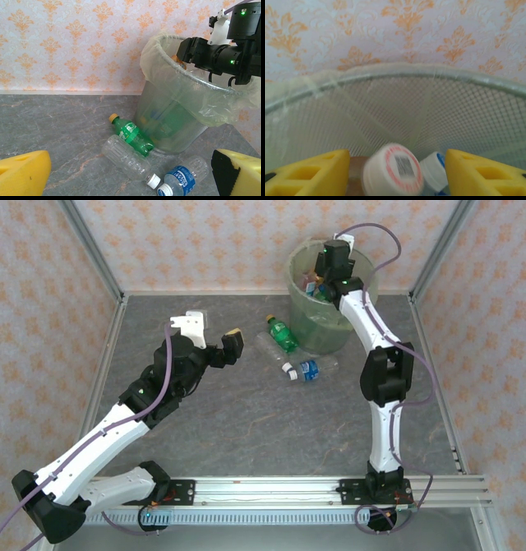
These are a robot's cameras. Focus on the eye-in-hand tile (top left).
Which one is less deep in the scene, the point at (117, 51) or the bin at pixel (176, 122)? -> The bin at pixel (176, 122).
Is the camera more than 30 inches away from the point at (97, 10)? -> No.
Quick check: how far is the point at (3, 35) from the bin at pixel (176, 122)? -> 21 inches.
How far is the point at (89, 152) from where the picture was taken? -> 18 inches.
